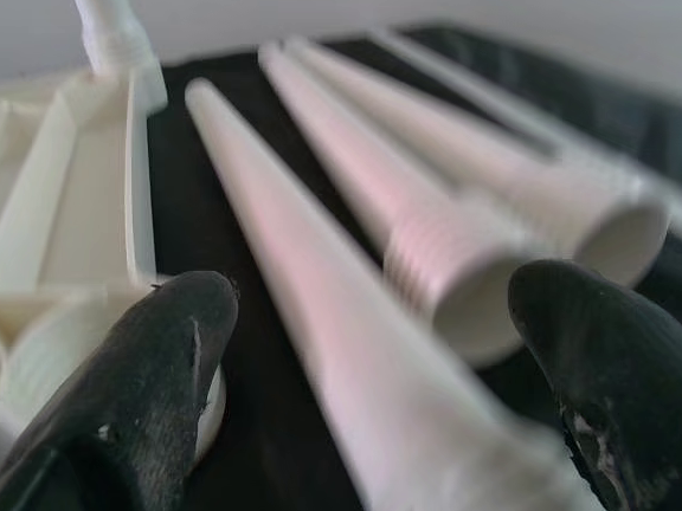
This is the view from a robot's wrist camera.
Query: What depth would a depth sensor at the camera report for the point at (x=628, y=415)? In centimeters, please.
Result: 6.4 centimeters
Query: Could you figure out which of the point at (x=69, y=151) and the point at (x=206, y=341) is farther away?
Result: The point at (x=69, y=151)
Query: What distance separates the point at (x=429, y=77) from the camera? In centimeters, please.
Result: 41.5 centimeters
